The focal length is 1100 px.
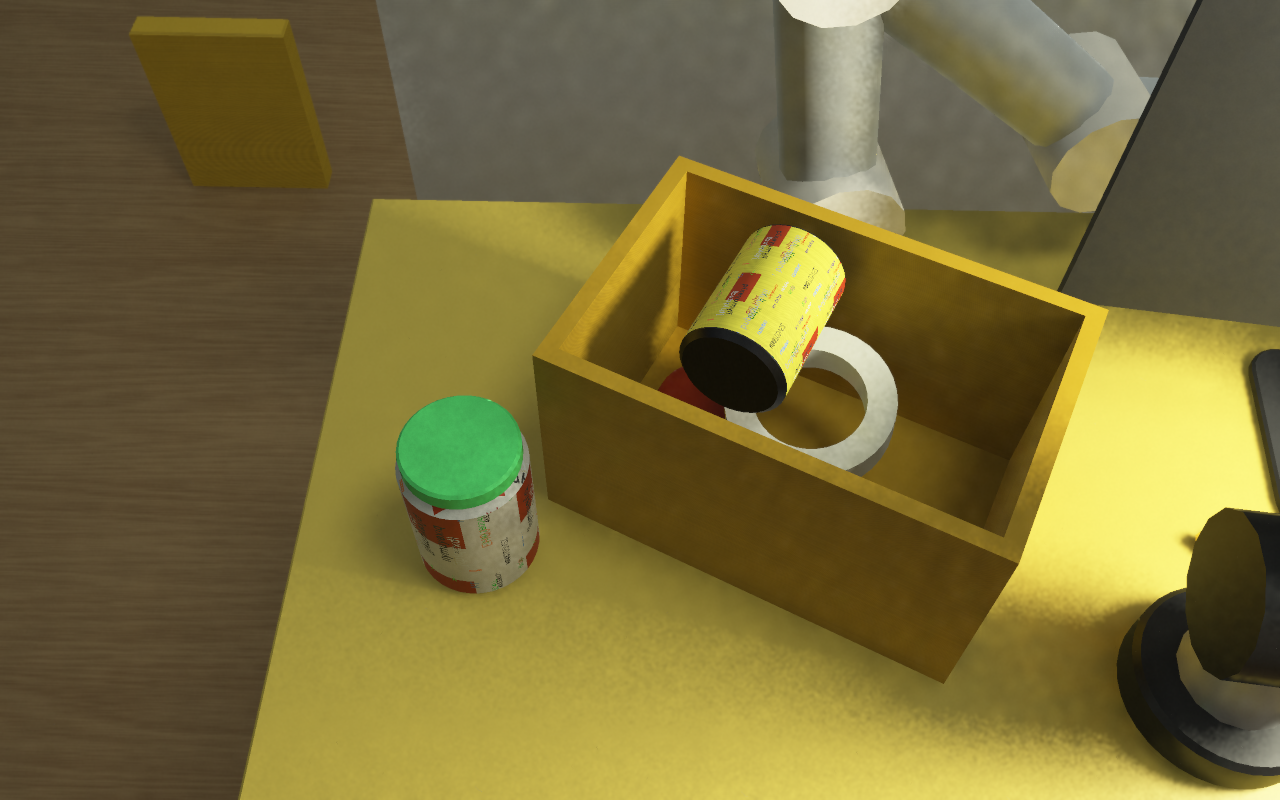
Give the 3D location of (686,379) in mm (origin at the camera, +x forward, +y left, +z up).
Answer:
(775, -33, 14)

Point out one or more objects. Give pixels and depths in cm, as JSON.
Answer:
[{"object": "can", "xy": [763, 319], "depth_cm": 67.2}]

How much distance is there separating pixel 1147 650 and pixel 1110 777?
8.3cm

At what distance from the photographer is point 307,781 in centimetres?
68.0

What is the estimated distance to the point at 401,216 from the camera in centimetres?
96.6

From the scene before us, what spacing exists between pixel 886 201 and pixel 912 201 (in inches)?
17.11

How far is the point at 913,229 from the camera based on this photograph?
3.163ft

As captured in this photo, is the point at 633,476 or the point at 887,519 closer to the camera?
the point at 887,519

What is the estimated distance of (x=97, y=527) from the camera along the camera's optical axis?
5.660 ft

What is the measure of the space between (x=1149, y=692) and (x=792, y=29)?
47.5cm

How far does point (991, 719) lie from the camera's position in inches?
27.88

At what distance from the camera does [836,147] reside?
30.55 inches

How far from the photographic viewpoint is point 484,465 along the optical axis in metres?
0.67

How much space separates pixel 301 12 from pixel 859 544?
2284 mm

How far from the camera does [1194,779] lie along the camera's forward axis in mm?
687

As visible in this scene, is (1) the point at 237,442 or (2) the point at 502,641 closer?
(2) the point at 502,641

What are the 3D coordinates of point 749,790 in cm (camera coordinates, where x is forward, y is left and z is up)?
(68.0, -6.8, -24.2)

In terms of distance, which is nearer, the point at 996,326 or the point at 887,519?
the point at 887,519
